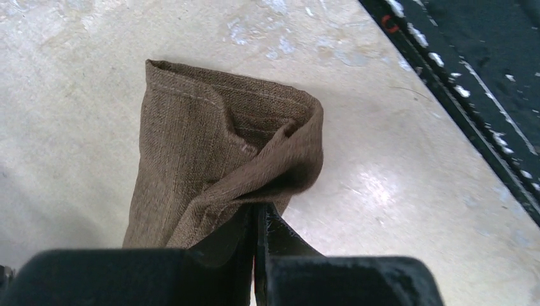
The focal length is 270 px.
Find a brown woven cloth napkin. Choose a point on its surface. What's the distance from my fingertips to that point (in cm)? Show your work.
Where the fingertips would meet: at (259, 202), depth ~ 14.8 cm
Brown woven cloth napkin: at (231, 146), depth ~ 15.3 cm
Ahead = object depth - fingertip depth = 15.3 - 14.8 = 0.5 cm
Right of the fingertips ~ -1.6 cm
Down from the fingertips ~ -3.0 cm
Total distance = sqrt(ahead**2 + right**2 + down**2) = sqrt(0.5**2 + (-1.6)**2 + (-3.0)**2) = 3.4 cm
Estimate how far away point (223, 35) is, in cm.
14.1
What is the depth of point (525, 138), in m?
0.137
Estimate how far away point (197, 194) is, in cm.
16.1
